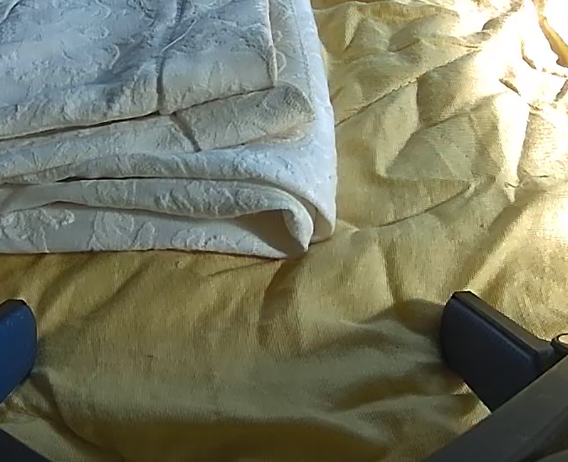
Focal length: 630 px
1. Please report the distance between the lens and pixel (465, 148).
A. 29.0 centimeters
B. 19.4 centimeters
B
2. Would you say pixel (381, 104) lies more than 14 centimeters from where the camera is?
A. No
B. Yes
B
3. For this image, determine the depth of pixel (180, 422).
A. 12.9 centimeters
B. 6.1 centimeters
A
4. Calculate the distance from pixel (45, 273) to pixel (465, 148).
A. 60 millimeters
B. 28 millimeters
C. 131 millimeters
C
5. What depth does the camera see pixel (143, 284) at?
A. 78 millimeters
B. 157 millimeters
B
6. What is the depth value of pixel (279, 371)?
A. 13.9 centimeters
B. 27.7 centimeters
A
